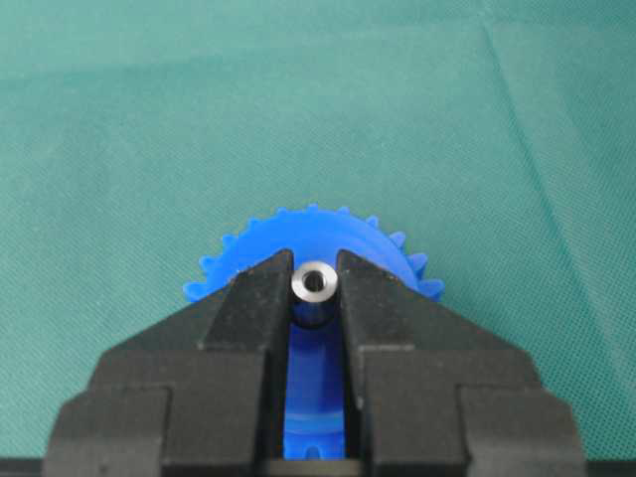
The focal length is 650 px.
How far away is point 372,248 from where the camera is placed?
0.580ft

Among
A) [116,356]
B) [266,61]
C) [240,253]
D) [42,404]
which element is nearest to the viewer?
[116,356]

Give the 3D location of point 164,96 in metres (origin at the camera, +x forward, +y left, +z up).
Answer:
(0.260, 0.060, 0.061)

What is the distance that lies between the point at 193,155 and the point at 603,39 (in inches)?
6.88

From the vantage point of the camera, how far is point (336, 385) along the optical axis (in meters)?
0.157

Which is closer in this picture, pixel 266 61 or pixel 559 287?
pixel 559 287

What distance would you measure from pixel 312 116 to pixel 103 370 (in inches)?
7.15

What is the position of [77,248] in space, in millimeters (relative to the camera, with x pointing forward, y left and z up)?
(229, 84, 0)

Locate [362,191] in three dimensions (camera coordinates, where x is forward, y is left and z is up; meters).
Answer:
(0.236, -0.018, 0.021)

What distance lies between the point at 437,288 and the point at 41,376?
0.129m

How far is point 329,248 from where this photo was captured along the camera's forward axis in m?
0.177

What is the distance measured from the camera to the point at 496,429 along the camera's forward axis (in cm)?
7.9

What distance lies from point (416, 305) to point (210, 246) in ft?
0.414

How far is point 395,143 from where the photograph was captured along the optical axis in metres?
0.245

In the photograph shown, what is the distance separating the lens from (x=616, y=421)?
0.195 m

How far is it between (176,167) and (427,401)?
182 mm

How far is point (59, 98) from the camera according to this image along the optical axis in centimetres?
26.1

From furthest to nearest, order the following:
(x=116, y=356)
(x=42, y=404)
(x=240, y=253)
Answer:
(x=42, y=404) > (x=240, y=253) > (x=116, y=356)

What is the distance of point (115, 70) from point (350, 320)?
19.6 centimetres

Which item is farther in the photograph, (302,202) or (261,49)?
(261,49)

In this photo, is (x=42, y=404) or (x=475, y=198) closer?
(x=42, y=404)

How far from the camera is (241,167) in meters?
0.243

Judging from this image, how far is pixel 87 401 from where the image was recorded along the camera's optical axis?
0.080 metres
